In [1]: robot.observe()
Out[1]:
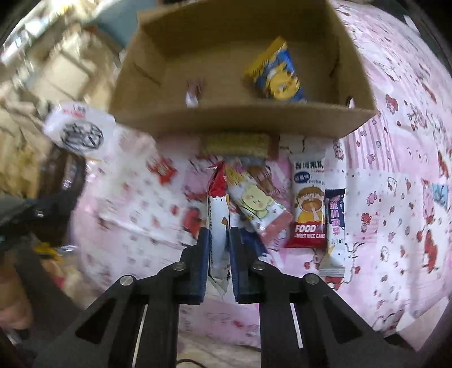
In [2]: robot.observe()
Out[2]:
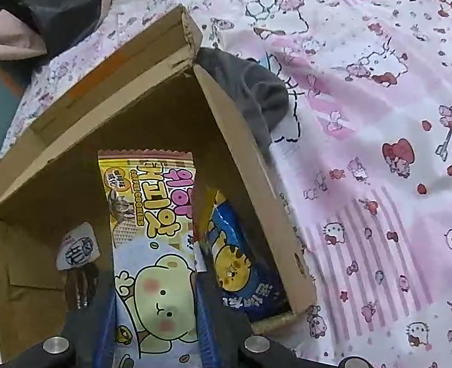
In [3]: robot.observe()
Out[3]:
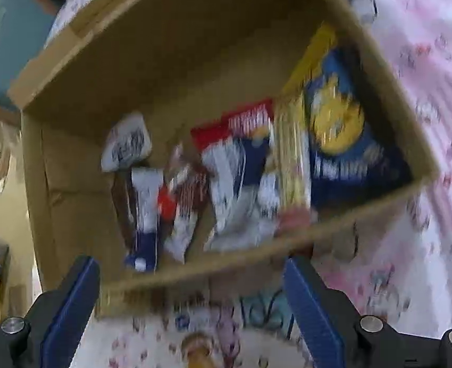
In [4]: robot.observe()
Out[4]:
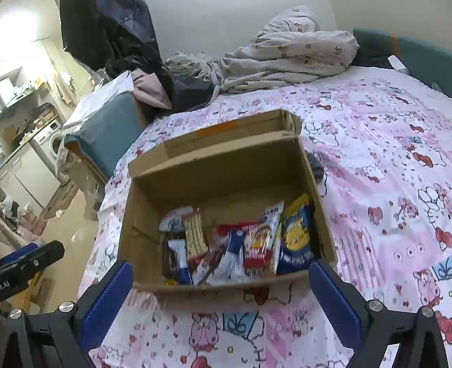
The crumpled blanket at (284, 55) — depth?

~847 millimetres

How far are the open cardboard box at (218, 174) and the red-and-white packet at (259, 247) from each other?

~135 millimetres

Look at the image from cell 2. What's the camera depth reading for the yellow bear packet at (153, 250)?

~115 millimetres

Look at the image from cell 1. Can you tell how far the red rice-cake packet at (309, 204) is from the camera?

~156 millimetres

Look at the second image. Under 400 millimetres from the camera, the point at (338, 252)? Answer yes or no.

yes

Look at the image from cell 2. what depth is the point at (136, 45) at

~384 millimetres

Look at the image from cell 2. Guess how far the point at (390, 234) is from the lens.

~231 millimetres

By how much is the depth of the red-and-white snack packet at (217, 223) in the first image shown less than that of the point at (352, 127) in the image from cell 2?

155 millimetres

